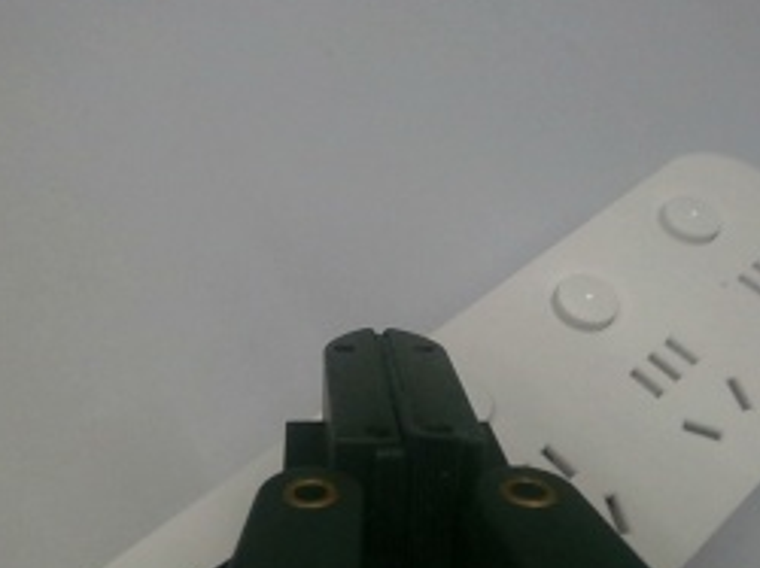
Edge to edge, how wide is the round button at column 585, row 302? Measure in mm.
Approximately 14 mm.
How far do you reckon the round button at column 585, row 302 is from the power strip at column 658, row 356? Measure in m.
Approximately 0.02 m.
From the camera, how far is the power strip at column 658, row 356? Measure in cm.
Approximately 14 cm.
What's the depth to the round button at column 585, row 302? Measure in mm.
Approximately 151 mm.
